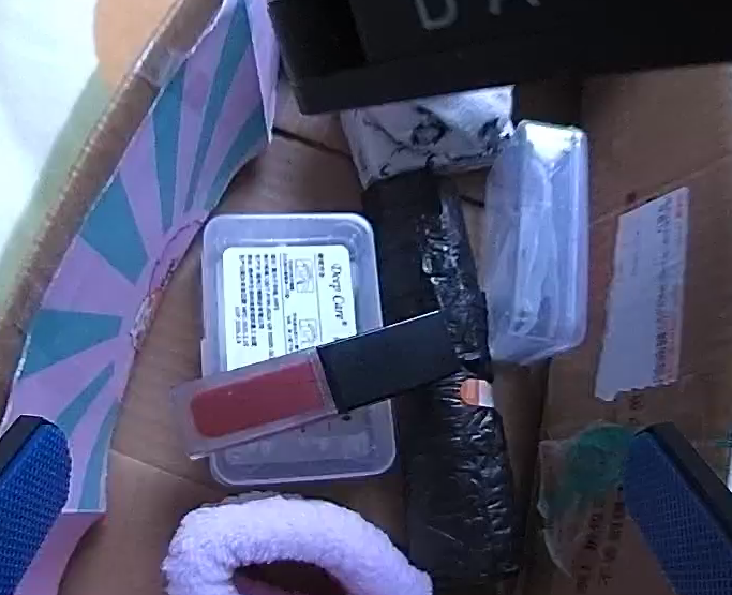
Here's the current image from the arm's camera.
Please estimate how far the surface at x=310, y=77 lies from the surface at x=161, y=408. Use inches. approximately 6.6 in
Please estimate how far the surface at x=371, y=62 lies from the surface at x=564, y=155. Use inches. approximately 6.5 in
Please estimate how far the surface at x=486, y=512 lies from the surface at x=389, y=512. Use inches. approximately 1.4 in
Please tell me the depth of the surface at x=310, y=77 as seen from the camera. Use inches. approximately 2.8 in
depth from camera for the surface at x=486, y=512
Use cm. approximately 20.4 cm
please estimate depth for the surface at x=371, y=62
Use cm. approximately 6.8 cm
